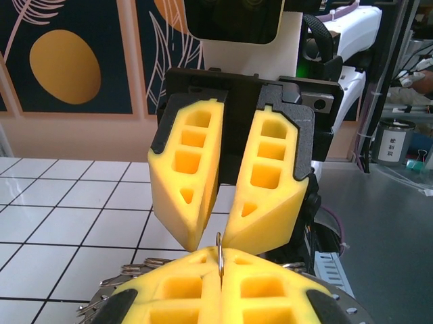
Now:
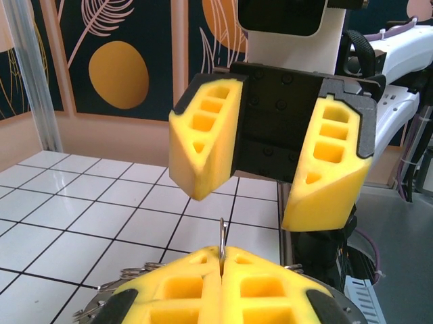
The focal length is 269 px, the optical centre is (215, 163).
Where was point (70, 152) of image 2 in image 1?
[21, 155]
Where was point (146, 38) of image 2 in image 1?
[91, 25]
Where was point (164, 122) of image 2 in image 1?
[123, 116]
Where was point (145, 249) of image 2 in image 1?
[114, 252]
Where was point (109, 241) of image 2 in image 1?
[75, 248]
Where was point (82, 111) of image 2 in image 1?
[29, 110]
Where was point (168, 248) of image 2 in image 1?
[139, 247]
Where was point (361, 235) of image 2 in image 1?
[326, 211]
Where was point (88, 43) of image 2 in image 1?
[25, 33]
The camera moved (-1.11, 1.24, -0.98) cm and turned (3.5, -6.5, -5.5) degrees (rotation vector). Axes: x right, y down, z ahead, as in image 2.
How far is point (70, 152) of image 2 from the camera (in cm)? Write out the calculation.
In image 1: (21, 155)
Lens distortion: small
Corrected for the turn = (21, 155) rotated by (-3.5, 6.5, 5.5) degrees = (65, 156)
Shift in x = 65 - 70 = -5 px, too small to triangulate
Estimated depth ~ 86.3 cm
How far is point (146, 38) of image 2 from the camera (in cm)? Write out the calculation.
In image 1: (91, 25)
Lens distortion: small
Corrected for the turn = (91, 25) rotated by (-3.5, 6.5, 5.5) degrees = (141, 41)
Shift in x = 141 - 146 = -5 px, too small to triangulate
Estimated depth ~ 67.1 cm
